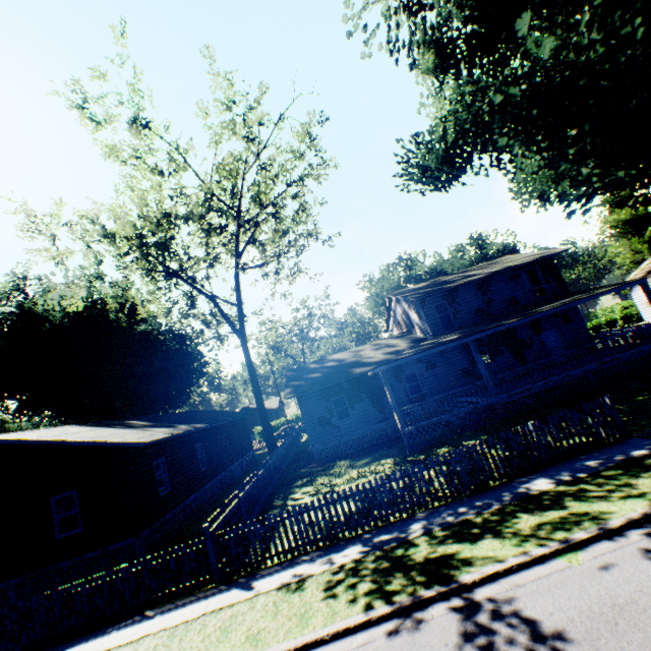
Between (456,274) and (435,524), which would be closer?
(435,524)

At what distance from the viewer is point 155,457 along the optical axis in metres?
15.7

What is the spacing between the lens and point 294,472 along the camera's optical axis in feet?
67.4

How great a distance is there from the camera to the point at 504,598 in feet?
17.5

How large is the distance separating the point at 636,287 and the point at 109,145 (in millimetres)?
46180

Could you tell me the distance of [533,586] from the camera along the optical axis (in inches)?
212

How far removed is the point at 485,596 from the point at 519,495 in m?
3.50

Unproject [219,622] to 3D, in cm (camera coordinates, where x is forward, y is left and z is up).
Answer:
(712, 233, -649)

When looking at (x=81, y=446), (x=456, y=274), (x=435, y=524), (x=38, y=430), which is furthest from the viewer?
(x=456, y=274)

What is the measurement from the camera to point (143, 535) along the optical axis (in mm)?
13078

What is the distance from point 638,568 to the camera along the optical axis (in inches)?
199

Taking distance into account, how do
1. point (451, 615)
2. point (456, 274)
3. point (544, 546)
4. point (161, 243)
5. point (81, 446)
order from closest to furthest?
1. point (451, 615)
2. point (544, 546)
3. point (81, 446)
4. point (161, 243)
5. point (456, 274)

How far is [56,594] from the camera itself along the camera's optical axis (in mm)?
9023

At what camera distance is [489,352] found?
71.8ft

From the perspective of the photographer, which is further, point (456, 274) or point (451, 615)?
point (456, 274)

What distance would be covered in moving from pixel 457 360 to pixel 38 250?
34.3 meters

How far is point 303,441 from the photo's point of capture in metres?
34.2

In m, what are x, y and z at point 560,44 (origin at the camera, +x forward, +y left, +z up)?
(15.47, -11.19, 13.37)

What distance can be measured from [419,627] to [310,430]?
1600cm

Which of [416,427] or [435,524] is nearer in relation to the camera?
[435,524]

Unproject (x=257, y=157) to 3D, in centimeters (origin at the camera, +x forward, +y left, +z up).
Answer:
(2525, 525, 1306)

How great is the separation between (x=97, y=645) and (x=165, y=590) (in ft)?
5.34

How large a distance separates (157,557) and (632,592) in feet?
34.6
